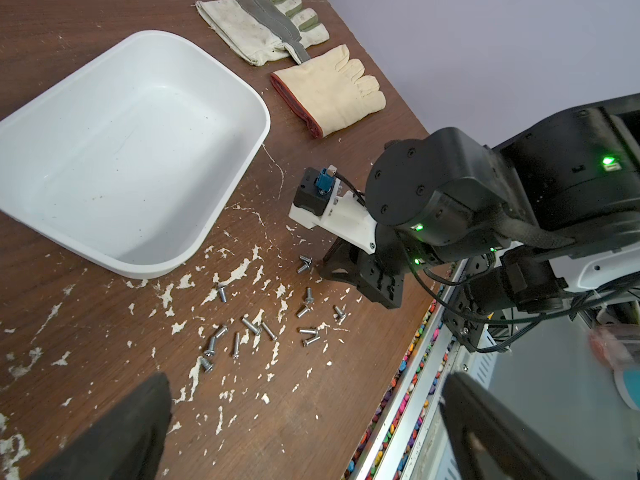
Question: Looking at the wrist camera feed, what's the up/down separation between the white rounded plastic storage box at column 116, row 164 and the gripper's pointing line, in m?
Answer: Up: 0.010 metres

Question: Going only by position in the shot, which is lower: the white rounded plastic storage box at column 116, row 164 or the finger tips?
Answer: The finger tips

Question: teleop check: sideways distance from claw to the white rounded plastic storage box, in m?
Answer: Left: 0.193 metres

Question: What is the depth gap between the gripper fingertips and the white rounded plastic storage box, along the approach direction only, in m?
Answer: 0.225 metres

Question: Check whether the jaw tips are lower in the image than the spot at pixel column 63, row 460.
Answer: No

